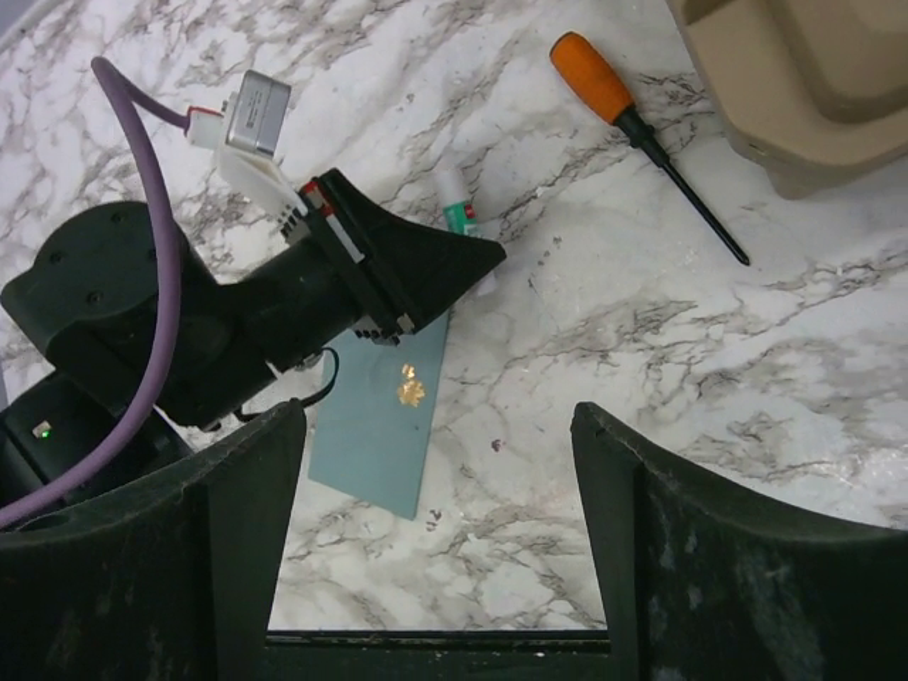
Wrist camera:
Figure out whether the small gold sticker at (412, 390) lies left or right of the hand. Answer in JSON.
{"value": "left"}
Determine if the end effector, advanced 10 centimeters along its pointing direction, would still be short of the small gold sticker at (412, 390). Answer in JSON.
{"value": true}
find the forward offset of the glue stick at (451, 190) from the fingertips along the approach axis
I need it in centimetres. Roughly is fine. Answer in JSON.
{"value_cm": 28}
